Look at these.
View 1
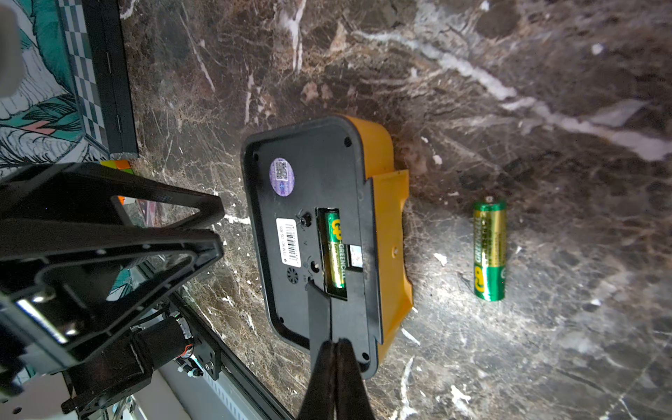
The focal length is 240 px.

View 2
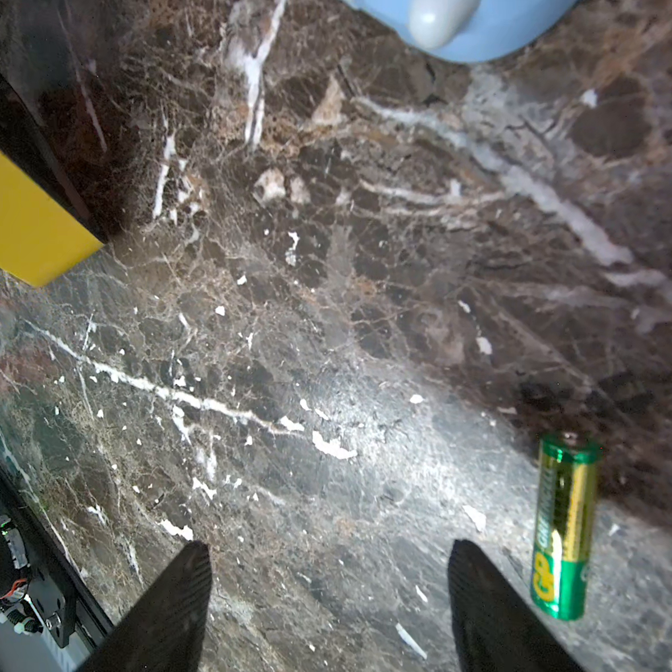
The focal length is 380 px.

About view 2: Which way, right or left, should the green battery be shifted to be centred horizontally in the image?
left
